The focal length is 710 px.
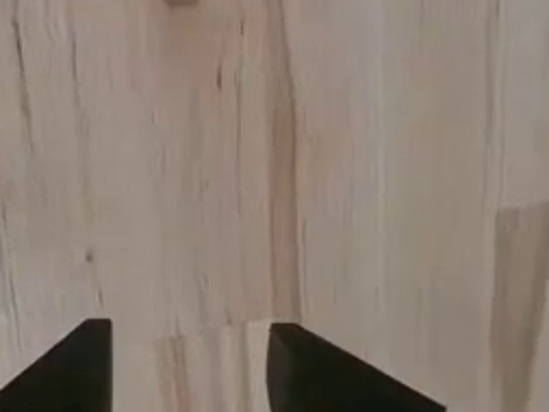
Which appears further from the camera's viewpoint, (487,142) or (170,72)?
(487,142)

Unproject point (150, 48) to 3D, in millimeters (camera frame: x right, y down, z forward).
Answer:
(-34, -43, 191)

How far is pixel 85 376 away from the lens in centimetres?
8.0

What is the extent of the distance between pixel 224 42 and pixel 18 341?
101mm

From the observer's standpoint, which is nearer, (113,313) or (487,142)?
(113,313)

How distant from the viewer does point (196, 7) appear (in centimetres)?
19.7

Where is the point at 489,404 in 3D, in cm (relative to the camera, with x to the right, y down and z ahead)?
(7.9, 7.5, 27.9)

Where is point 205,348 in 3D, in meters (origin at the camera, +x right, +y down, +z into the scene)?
(-0.021, 0.043, 0.211)

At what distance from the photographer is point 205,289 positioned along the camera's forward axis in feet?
0.683

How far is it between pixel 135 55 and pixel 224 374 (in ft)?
0.325

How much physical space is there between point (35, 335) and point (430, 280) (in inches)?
5.45

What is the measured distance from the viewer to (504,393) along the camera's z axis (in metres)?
0.283

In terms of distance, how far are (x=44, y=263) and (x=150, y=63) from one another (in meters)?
0.062

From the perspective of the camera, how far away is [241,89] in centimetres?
20.7

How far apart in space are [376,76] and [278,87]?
36 mm

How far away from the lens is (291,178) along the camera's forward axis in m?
0.220

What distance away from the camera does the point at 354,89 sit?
0.229m

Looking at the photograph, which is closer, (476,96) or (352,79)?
(352,79)

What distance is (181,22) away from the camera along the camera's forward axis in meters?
0.195

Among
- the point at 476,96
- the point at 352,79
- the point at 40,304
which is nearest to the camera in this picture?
the point at 40,304

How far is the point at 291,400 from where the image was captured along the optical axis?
0.097m

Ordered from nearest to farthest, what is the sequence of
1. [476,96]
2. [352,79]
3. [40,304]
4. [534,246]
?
[40,304] < [352,79] < [476,96] < [534,246]
